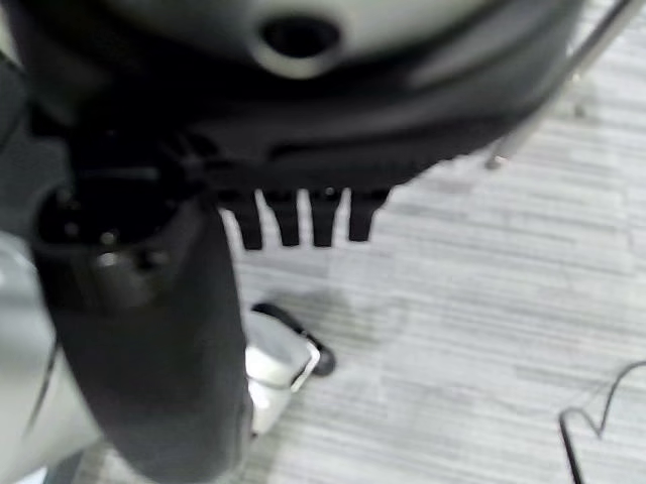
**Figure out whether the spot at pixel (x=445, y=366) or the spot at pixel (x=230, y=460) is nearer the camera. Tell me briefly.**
That would be the spot at pixel (x=230, y=460).

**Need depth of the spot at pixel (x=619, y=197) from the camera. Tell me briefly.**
0.665 m, roughly.

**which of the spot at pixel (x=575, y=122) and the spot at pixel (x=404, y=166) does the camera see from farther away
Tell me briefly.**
The spot at pixel (x=575, y=122) is further.

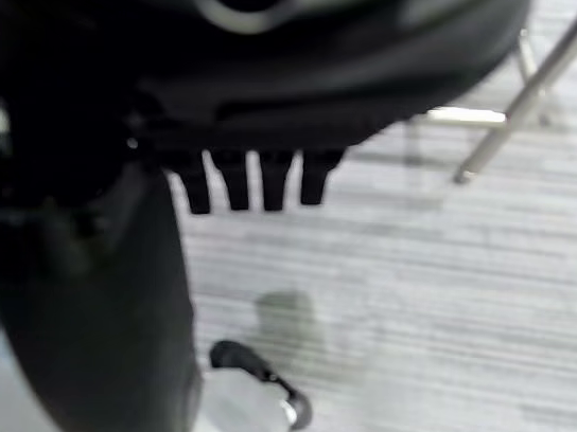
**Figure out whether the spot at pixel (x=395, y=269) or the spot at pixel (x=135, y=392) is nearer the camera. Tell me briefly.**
That would be the spot at pixel (x=135, y=392).

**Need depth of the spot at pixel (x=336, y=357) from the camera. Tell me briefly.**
0.554 m, roughly.

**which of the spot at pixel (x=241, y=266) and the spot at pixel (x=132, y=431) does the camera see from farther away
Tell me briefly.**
The spot at pixel (x=241, y=266) is further.

